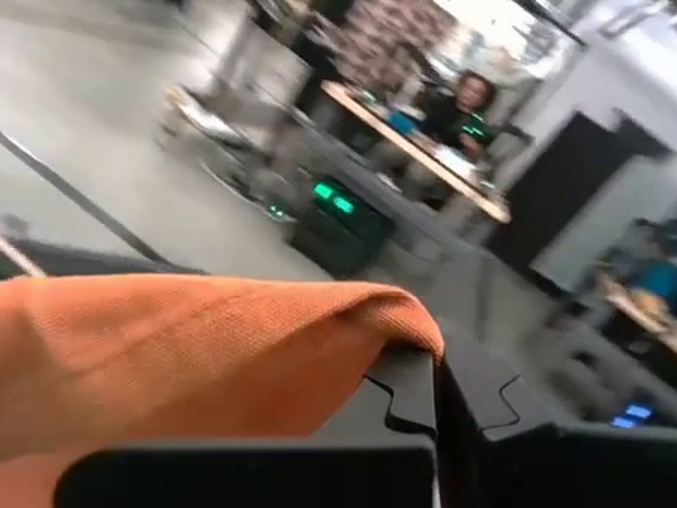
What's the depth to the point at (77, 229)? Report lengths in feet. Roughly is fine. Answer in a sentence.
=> The depth at the point at (77, 229) is 7 feet.
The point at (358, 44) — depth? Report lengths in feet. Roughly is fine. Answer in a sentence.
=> In camera coordinates, the point at (358, 44) has a depth of 10 feet.
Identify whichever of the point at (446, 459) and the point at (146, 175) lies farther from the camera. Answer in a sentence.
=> Measured from the camera, the farther of the point at (446, 459) and the point at (146, 175) is the point at (146, 175).
